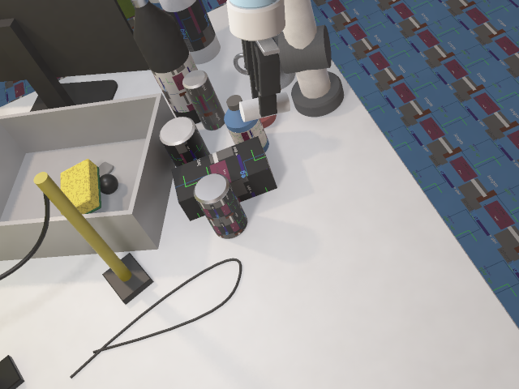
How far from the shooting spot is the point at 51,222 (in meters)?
1.191

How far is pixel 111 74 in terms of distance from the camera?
1.605 meters

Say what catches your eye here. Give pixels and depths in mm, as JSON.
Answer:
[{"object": "monitor", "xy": [66, 48], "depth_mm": 1386}, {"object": "sponge", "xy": [83, 186], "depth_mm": 1284}]

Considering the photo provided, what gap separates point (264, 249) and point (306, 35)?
0.401 metres

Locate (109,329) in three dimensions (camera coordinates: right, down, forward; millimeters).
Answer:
(-269, 242, 1158)

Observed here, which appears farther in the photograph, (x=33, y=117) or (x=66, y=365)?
(x=33, y=117)

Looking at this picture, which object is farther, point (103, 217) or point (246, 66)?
point (103, 217)

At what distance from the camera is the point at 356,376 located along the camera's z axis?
0.986 meters

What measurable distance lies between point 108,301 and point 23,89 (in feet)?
6.518

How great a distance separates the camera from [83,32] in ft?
4.386

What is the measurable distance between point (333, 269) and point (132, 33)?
0.633 metres

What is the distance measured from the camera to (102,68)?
1.417 m

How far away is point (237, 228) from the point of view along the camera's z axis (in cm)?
118.3

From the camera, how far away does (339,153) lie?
1.256 metres

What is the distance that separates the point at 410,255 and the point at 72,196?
663mm

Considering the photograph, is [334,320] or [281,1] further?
[334,320]

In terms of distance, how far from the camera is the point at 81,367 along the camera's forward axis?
1.121m

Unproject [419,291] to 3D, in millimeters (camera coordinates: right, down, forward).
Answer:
(257, 156, 1040)
